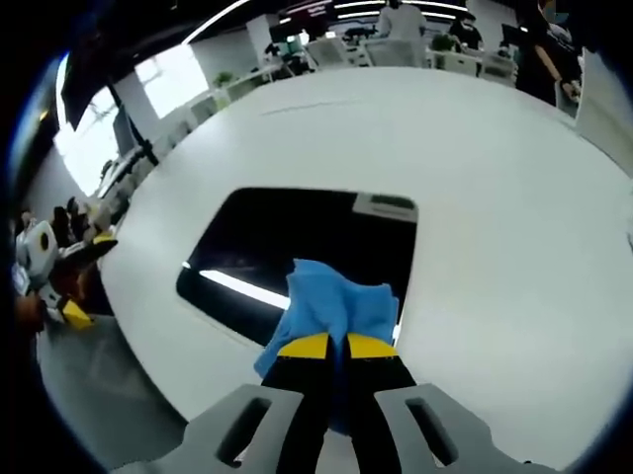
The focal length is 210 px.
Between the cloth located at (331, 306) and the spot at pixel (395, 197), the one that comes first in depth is the cloth located at (331, 306).
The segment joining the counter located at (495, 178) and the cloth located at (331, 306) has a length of 9 in.
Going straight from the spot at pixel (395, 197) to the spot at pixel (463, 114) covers 12 in.
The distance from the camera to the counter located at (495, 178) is 7 in.
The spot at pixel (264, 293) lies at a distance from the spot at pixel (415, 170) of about 8 in.
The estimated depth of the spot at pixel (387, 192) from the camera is 8 in.
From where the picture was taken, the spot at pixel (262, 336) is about 5 in away.
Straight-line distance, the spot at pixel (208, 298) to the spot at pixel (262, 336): 3 in.
